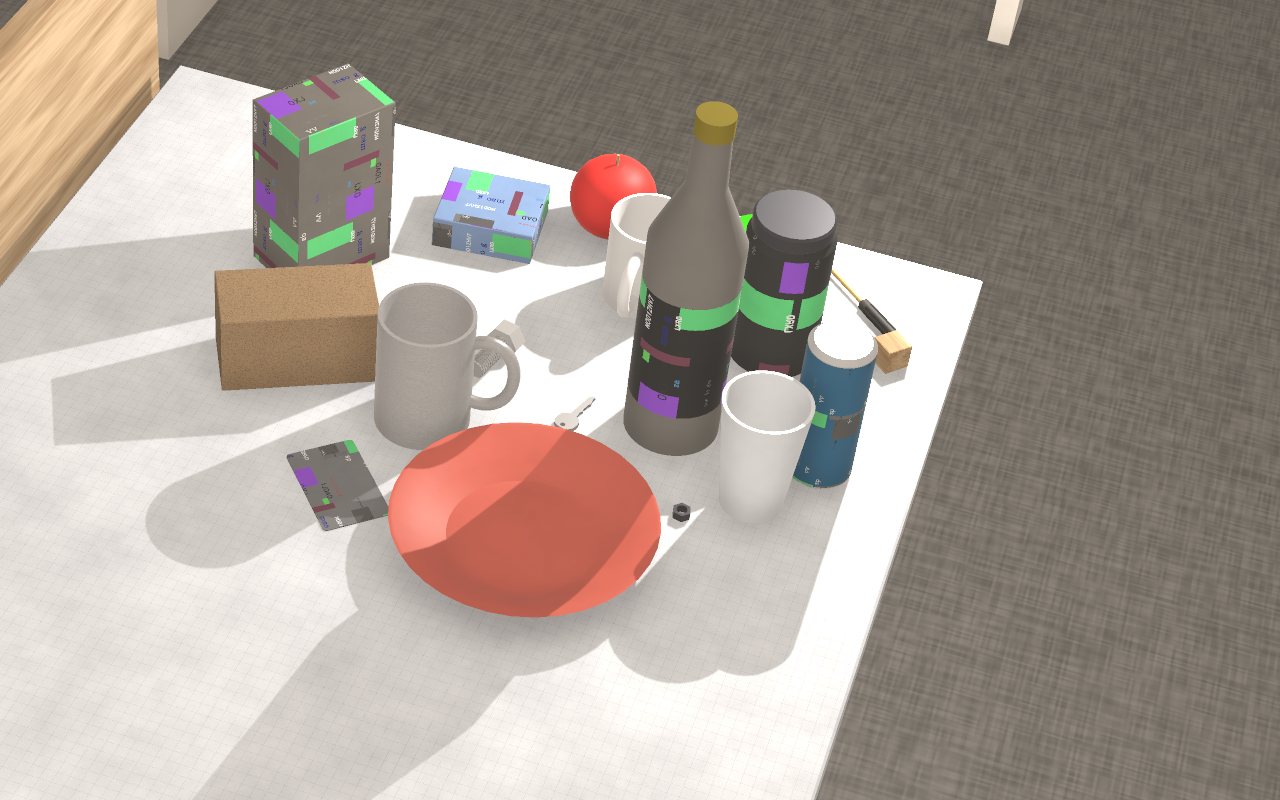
**I'd like to know which is nearer the camera: the point at x=1089, y=294 or the point at x=650, y=512.**
point at x=650, y=512

**Of the point at x=742, y=667 and the screwdriver at x=868, y=309, which lies nearer to the camera?**
point at x=742, y=667

**Does the point at x=557, y=164 appear deeper in the image than the key at x=572, y=417?**
yep

**Order the box at x=296, y=326 and the point at x=660, y=188 by distance to the camera: which is closest?**
box at x=296, y=326

**Length of the straight line joining the point at x=535, y=484 and the key at x=572, y=417 (m)?**
0.08

**What distance separates the bottle at x=689, y=300 from the screwdriver at x=868, y=309 (m)?**
0.29

